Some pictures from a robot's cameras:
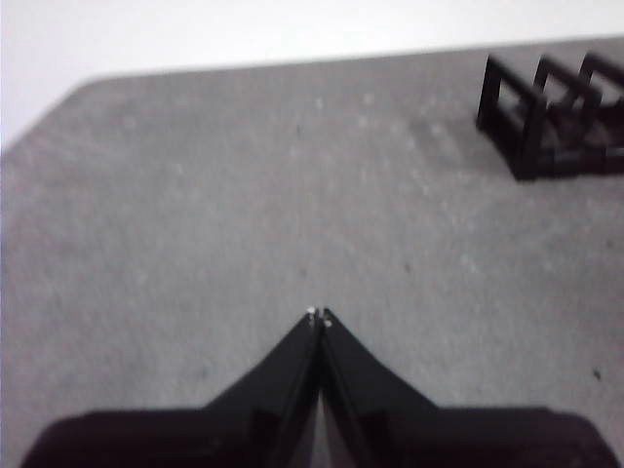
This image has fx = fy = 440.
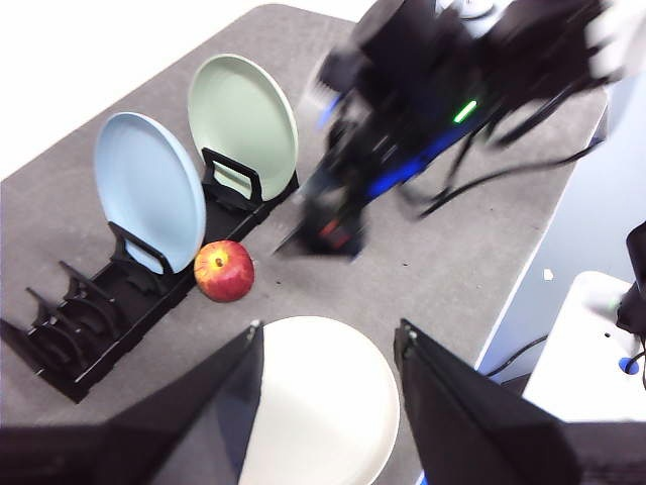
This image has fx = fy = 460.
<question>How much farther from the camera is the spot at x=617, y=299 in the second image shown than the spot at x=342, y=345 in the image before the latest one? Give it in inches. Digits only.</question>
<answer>16.9</answer>
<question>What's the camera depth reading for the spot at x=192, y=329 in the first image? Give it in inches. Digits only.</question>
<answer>10.8</answer>
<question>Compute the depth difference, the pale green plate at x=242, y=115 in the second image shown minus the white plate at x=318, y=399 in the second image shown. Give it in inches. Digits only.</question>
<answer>5.9</answer>
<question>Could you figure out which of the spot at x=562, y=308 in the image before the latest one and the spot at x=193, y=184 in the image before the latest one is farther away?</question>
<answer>spot at x=193, y=184 in the image before the latest one</answer>
